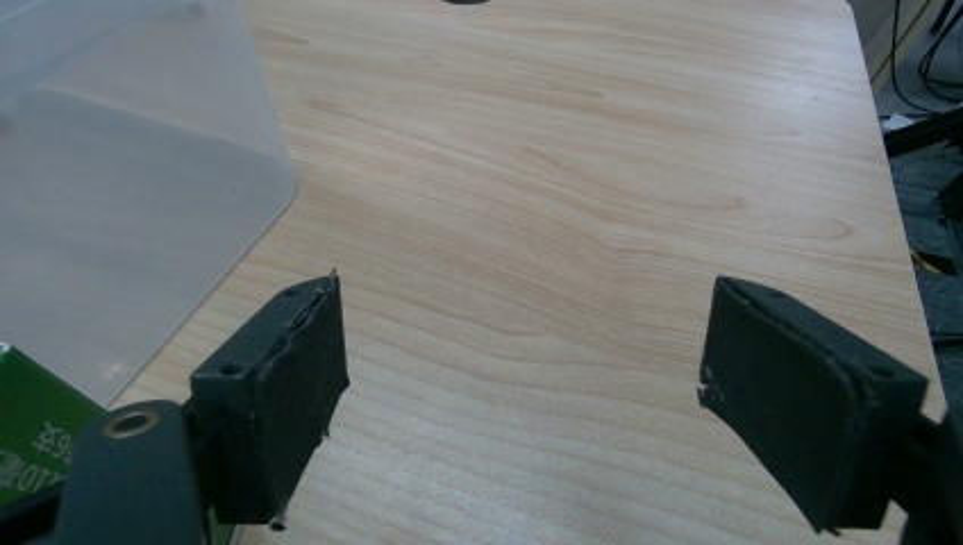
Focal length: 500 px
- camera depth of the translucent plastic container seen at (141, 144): 13.9 centimeters.
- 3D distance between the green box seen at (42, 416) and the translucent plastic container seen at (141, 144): 9.5 centimeters.
